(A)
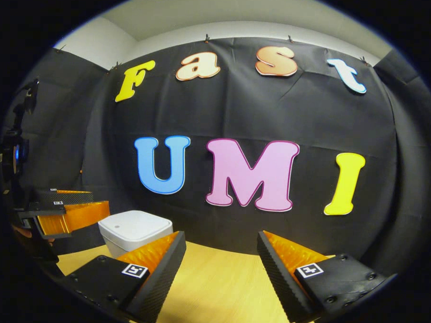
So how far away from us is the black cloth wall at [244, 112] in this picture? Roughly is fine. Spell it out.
six hundred thirty-three millimetres
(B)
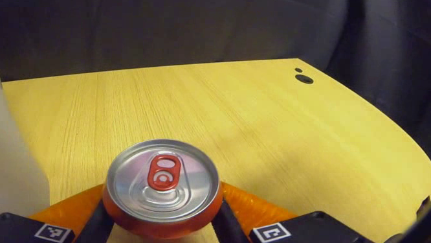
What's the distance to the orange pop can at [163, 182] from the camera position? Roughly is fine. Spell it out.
one hundred millimetres
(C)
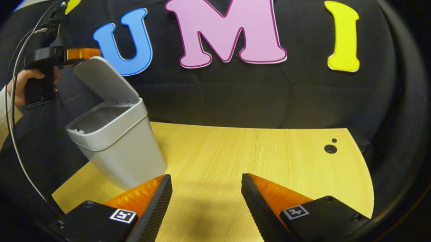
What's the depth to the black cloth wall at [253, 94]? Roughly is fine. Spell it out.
five hundred seventy millimetres
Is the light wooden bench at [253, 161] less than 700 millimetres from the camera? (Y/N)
Y
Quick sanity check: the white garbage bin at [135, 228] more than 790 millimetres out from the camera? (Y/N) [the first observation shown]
N
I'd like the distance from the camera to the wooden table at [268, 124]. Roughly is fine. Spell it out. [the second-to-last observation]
three hundred seventy-five millimetres
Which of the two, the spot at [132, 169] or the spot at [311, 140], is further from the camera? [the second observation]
the spot at [311, 140]
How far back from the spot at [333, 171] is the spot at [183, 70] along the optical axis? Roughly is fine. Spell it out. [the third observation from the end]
two hundred sixty-five millimetres
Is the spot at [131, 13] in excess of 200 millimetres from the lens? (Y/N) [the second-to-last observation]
Y
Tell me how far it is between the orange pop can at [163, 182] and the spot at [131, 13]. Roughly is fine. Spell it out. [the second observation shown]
three hundred sixty-six millimetres
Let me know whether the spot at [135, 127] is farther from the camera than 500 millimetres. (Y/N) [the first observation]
Y
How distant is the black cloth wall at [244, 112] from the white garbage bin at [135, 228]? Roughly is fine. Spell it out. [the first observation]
six hundred seventy-one millimetres
